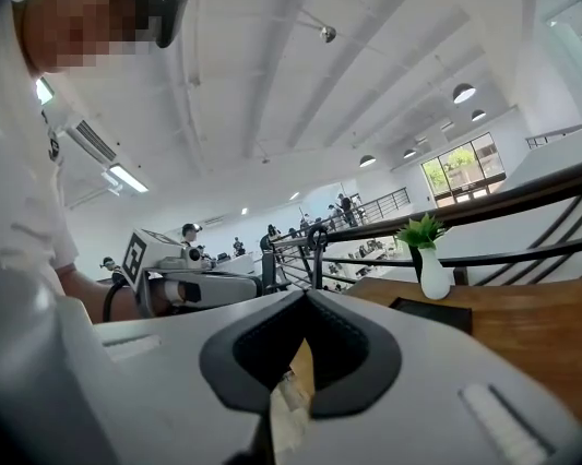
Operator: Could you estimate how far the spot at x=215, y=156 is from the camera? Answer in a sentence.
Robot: The spot at x=215, y=156 has a depth from the camera of 440.0 centimeters.
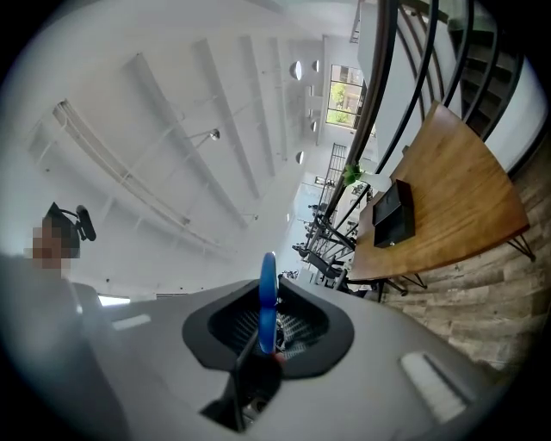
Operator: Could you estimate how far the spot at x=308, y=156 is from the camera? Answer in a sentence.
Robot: The spot at x=308, y=156 has a depth from the camera of 703.4 centimeters.
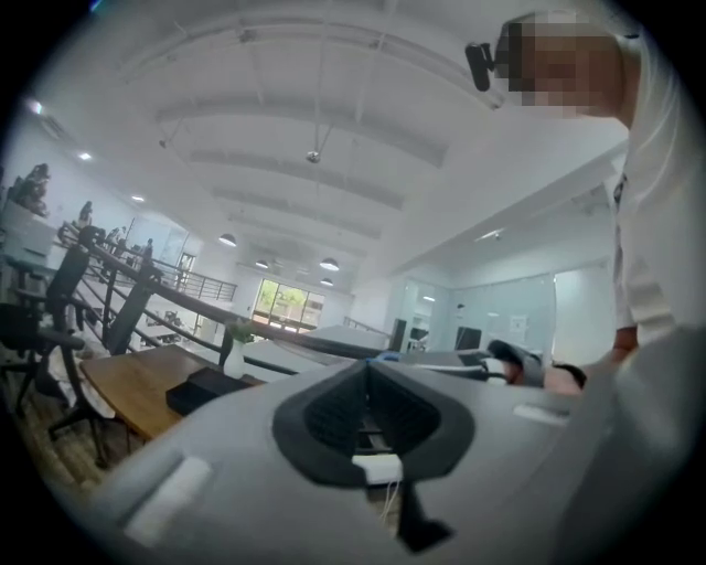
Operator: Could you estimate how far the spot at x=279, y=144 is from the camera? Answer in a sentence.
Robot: The spot at x=279, y=144 has a depth from the camera of 261.8 centimeters.
